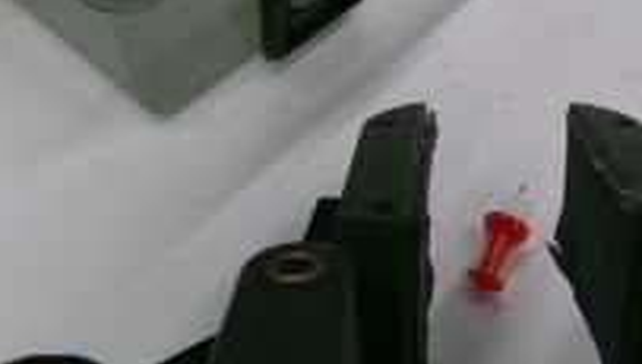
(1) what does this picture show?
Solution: a red push pin lies on a white surface between the dark jaws of a gripper, with part of a greyish see-through object in the top left.
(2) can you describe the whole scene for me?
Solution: the view looks down at a plain white surface with soft shadows across it. two dark gripper jaws with rough edges come in from the bottom and right, and a small red push pin sits in the gap between them. at the top left there's part of a greyish, see-through object with a black piece next to it.
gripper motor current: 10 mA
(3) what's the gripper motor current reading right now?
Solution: the gripper motor current is 10 mA.
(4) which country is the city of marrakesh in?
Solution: marrakesh is in morocco.
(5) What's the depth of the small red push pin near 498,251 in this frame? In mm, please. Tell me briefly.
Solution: From the lens, the small red push pin near 498,251 is about 125mm away.
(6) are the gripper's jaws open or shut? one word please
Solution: open
